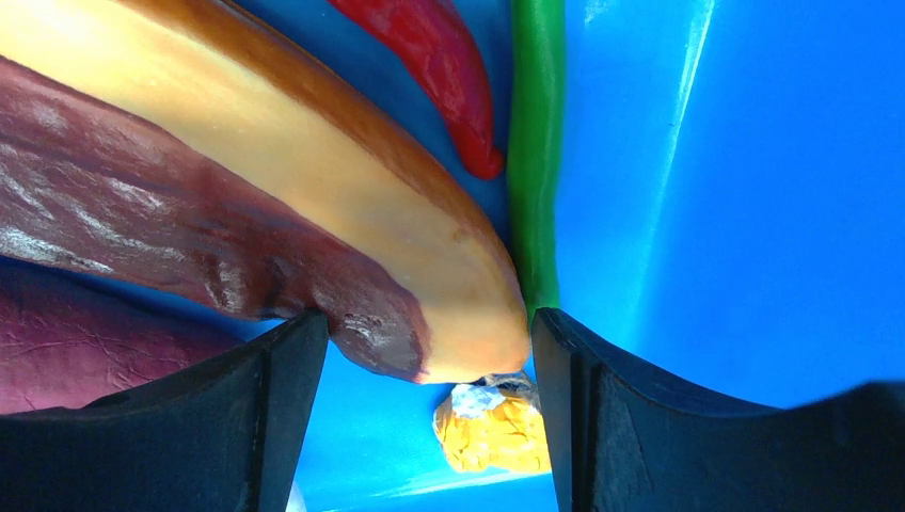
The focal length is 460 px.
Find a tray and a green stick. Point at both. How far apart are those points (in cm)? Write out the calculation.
Tray: at (374, 432), depth ≈ 22.7 cm
Green stick: at (536, 139), depth ≈ 12.1 cm
Difference in the image plane ≈ 13.1 cm
Depth difference = 22.7 − 12.1 = 10.6 cm
Distance = √(difference in the image plane² + depth difference²) = √(13.1² + 10.6²) = 16.9 cm
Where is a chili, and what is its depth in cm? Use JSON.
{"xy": [439, 65], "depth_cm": 10.7}
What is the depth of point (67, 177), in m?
0.088
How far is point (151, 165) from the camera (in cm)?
9.0
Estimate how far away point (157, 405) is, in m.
0.068
